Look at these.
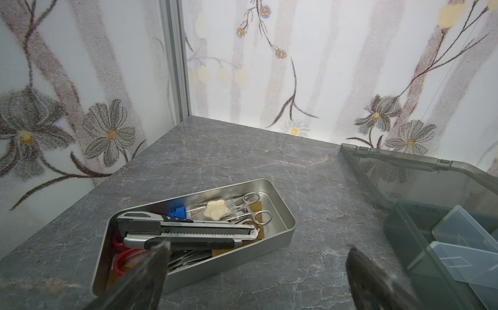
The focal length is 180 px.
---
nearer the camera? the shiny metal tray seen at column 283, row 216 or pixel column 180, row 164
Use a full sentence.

Of the two, the shiny metal tray seen at column 283, row 216 and pixel column 180, row 164, the one nearest the camera is the shiny metal tray seen at column 283, row 216.

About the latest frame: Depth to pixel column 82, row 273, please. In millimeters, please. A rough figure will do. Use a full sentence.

The scene depth at pixel column 82, row 273 is 185 millimeters.

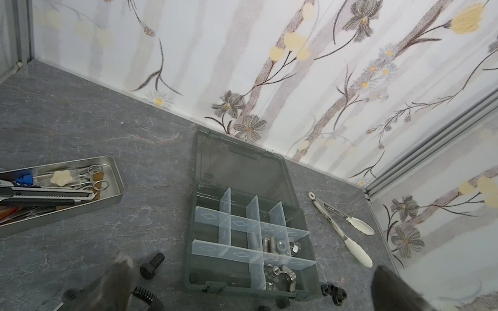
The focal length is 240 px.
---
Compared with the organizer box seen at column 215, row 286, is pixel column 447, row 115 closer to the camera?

nope

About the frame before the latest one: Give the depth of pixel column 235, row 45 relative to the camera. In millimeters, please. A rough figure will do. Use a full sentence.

Pixel column 235, row 45 has a depth from the camera of 418 millimeters.

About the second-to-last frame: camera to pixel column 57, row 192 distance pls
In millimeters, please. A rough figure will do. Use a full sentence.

Pixel column 57, row 192 lies at roughly 266 millimeters from the camera.

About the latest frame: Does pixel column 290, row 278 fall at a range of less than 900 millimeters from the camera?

yep

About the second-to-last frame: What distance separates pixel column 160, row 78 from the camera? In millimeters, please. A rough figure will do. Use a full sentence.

Pixel column 160, row 78 sits 421 millimeters from the camera.

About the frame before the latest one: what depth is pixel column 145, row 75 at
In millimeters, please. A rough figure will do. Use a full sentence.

The scene depth at pixel column 145, row 75 is 379 millimeters.

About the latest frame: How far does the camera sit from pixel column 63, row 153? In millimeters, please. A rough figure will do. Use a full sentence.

The distance between the lens and pixel column 63, row 153 is 469 millimeters.

